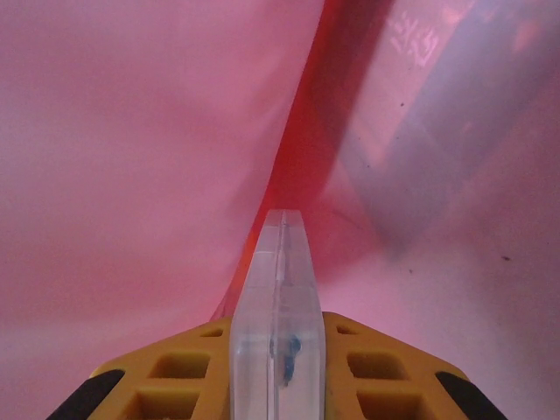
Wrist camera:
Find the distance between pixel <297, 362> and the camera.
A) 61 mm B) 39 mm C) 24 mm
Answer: A
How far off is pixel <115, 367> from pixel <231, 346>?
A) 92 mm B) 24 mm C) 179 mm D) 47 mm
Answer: B
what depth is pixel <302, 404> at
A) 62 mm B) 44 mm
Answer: A
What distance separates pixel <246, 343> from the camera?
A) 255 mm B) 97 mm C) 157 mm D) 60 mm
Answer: D
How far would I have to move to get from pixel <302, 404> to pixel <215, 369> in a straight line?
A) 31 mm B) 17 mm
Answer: B
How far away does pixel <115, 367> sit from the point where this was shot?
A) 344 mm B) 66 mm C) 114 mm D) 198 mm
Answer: B
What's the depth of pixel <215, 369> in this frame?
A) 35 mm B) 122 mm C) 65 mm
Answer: C
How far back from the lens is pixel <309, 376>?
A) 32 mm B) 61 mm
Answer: B
